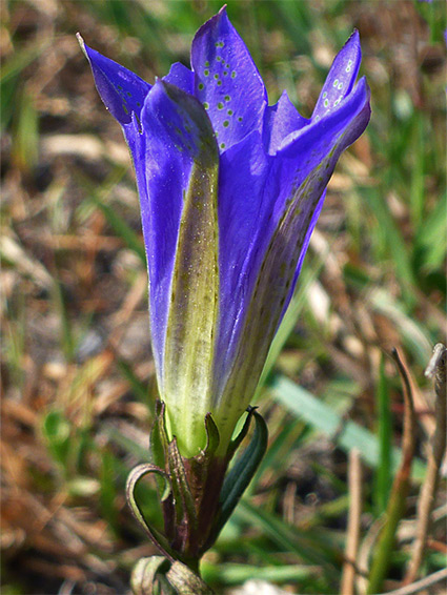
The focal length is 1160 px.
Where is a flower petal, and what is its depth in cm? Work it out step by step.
Location: (180, 251)
Edge pixels: (174, 87), (192, 453)
Span in pixels = √((192 − 174)² + (453 − 87)²) = 366 px
Actual span ≈ 3.4 cm
Depth = focal length × actual span ÷ span in pixels = 1160 × 3.4 ÷ 366 = 10.8 cm
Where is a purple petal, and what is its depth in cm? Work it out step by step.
Location: (283, 241)
Edge pixels: (223, 402), (362, 80)
Span in pixels = √((362 − 223)² + (402 − 80)²) = 351 px
Actual span ≈ 3.2 cm
Depth = focal length × actual span ÷ span in pixels = 1160 × 3.2 ÷ 351 = 10.6 cm
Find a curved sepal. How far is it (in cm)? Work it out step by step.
Location: (241, 474)
Edge pixels: (208, 547), (264, 421)
Span in pixels = √((264 − 208)² + (547 − 421)²) = 138 px
Actual span ≈ 1.4 cm
Depth = focal length × actual span ÷ span in pixels = 1160 × 1.4 ÷ 138 = 11.8 cm
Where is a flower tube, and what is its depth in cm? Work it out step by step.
Location: (224, 212)
Edge pixels: (196, 455), (224, 7)
Span in pixels = √((224 − 196)² + (455 − 7)²) = 449 px
Actual span ≈ 4.1 cm
Depth = focal length × actual span ÷ span in pixels = 1160 × 4.1 ÷ 449 = 10.6 cm
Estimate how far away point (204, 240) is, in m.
0.106
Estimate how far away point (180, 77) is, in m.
0.108
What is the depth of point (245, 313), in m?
0.109
